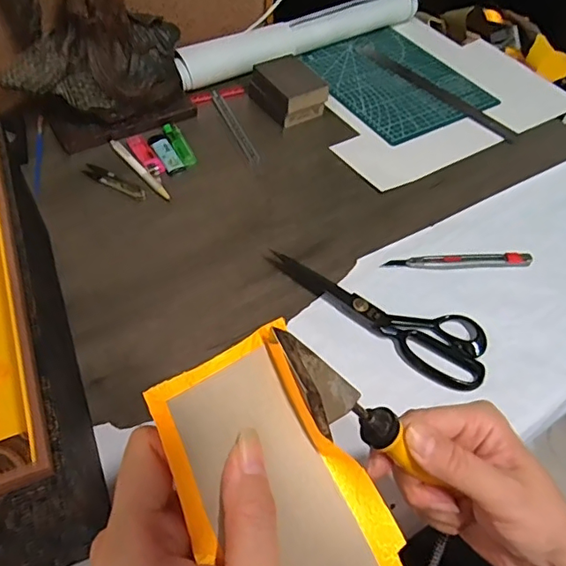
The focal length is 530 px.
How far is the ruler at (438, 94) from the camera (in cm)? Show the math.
Edges: (360, 47), (516, 139)
Real span parallel to the image plane ≈ 28.1 cm
Apparent span = √((516 − 360)² + (139 − 47)²) = 181 px
Distance from the camera = focal length × real span / apparent span = 530 × 28.1 / 181 = 82.3 cm
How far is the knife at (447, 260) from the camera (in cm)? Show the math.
Edges: (382, 263), (533, 258)
Real span parallel to the image plane ≈ 17.0 cm
Apparent span = √((533 − 382)² + (263 − 258)²) = 151 px
Distance from the camera = focal length × real span / apparent span = 530 × 17.0 / 151 = 59.7 cm
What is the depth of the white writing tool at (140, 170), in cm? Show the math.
Edges: (111, 140), (170, 200)
Real span parallel to the image plane ≈ 10.8 cm
Apparent span = √((170 − 111)² + (200 − 140)²) = 84 px
Distance from the camera = focal length × real span / apparent span = 530 × 10.8 / 84 = 68.1 cm
